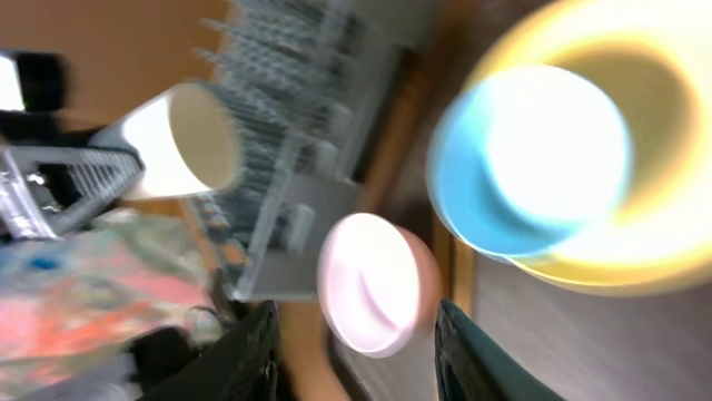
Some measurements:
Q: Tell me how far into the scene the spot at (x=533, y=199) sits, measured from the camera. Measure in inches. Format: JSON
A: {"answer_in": 10.1}
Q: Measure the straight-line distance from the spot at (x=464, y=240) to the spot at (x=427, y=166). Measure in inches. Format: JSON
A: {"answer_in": 4.3}
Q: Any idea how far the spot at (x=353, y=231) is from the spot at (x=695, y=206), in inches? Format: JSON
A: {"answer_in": 9.2}
